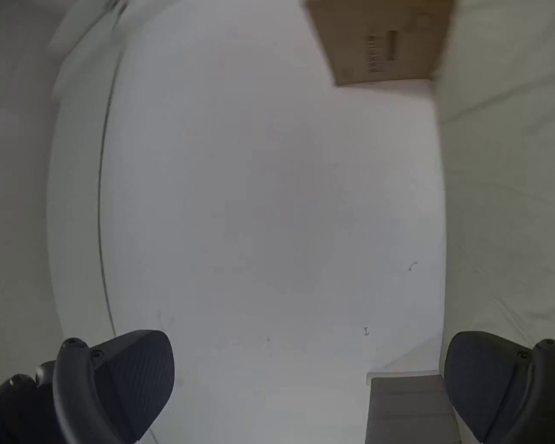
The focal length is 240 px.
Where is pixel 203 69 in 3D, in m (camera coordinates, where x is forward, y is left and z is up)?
(1.415, 0.527, 1.025)

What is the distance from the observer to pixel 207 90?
1403mm

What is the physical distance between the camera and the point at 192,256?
1.51 m

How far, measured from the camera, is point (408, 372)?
1008 millimetres

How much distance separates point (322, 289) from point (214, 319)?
2.509 ft

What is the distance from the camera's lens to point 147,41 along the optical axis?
1697 millimetres

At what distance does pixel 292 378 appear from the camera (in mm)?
1288

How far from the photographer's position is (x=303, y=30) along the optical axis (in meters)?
1.13

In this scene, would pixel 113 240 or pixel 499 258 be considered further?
pixel 113 240

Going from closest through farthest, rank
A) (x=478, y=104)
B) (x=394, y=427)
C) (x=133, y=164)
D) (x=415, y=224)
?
(x=478, y=104)
(x=394, y=427)
(x=415, y=224)
(x=133, y=164)

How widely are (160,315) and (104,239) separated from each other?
3.182 feet

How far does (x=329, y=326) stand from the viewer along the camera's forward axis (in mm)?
1181

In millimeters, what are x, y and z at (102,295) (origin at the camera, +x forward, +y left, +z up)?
(1895, 1681, -691)

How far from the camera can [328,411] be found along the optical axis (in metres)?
1.21

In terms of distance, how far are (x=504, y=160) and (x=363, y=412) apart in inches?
59.05

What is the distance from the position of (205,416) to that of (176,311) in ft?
3.48

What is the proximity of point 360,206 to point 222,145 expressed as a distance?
33.71 inches

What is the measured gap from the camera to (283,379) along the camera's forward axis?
1.32 meters

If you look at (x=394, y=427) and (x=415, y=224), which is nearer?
(x=394, y=427)

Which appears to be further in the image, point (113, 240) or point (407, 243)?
point (113, 240)

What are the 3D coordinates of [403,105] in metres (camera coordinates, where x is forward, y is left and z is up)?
(0.966, -0.584, 0.561)

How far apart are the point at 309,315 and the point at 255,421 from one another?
1097mm

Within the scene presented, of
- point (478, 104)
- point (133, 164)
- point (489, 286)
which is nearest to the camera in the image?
point (478, 104)
